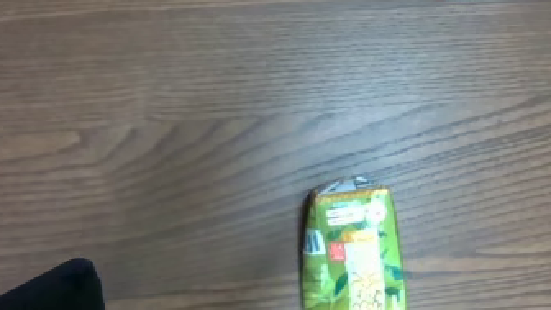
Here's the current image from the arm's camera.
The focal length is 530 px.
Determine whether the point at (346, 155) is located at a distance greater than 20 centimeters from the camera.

yep

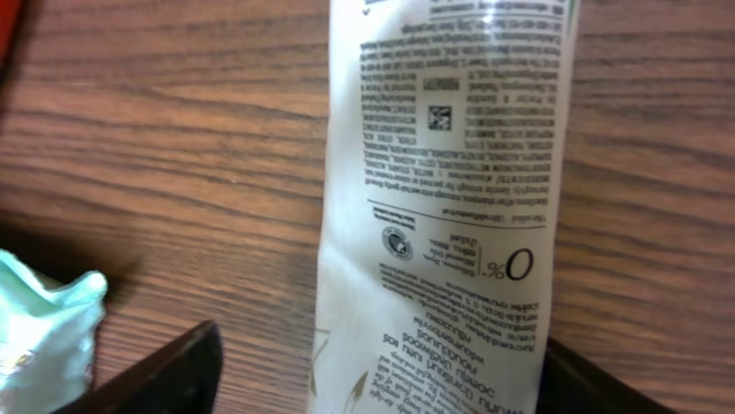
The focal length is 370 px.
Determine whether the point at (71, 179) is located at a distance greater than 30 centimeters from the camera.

nope

